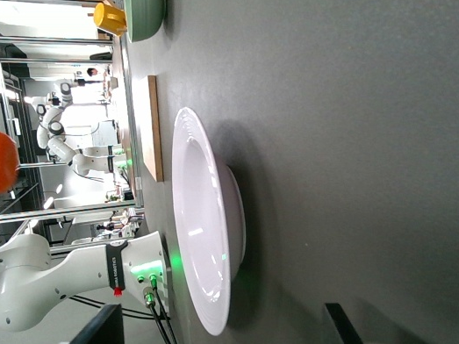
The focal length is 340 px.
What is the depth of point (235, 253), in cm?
26.8
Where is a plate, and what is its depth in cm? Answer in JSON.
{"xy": [207, 202], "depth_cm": 37.0}
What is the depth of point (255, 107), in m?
0.248
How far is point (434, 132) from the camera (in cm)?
11.4
